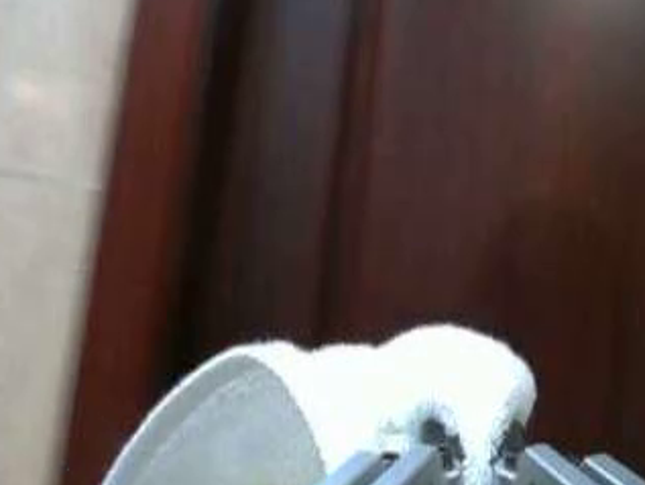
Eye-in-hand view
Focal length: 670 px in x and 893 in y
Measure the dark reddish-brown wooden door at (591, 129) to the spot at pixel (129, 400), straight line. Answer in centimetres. Roughly 52.1 centimeters.
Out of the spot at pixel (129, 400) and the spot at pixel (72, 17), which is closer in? The spot at pixel (129, 400).
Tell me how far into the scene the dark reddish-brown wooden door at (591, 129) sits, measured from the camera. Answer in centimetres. Roughly 71.7 centimeters.
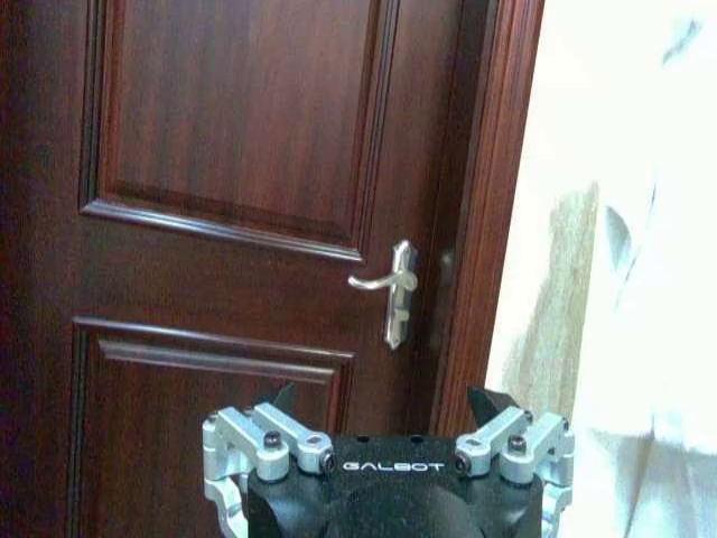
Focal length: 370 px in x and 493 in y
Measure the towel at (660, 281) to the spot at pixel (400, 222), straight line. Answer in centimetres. Roughly 46.5 centimeters.
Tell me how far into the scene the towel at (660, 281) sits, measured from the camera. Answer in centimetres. Roughly 63.9 centimeters.
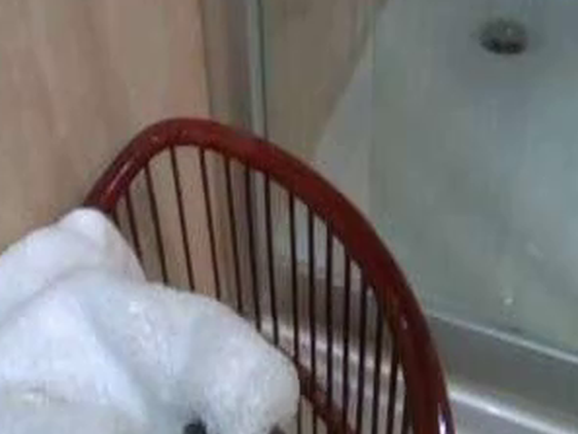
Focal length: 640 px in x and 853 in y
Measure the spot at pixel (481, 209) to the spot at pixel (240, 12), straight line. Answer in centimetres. Roughly 22.5 centimeters.
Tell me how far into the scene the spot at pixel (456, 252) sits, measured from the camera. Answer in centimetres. Roughly 55.7 centimeters.
